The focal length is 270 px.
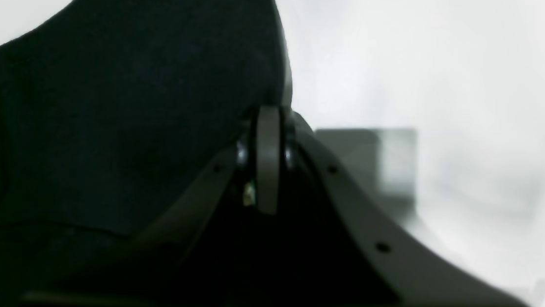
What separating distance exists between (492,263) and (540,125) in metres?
0.059

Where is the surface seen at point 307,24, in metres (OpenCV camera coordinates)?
(0.015, -0.056, 0.117)

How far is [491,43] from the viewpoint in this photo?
0.104 metres

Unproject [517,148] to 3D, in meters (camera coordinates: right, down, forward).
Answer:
(0.098, -0.002, 0.106)

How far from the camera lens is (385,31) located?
111mm

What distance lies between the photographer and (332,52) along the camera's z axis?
4.61 inches

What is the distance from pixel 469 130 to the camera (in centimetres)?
11.0

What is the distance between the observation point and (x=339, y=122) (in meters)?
0.121

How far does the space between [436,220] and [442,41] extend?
75mm

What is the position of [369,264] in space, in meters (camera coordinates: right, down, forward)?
(0.019, 0.021, 0.052)

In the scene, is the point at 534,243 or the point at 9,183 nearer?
the point at 534,243

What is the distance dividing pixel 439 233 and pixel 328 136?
6.4 cm

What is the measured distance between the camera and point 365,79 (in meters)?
0.116

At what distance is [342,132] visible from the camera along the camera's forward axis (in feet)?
0.399

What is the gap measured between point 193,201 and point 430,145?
0.325 feet

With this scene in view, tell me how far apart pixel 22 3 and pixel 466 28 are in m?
0.220

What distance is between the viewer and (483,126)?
108 mm

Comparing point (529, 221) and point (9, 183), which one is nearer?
point (529, 221)

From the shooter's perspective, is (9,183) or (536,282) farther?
(9,183)

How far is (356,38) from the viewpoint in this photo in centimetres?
11.4

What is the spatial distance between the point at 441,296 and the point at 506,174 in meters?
0.093
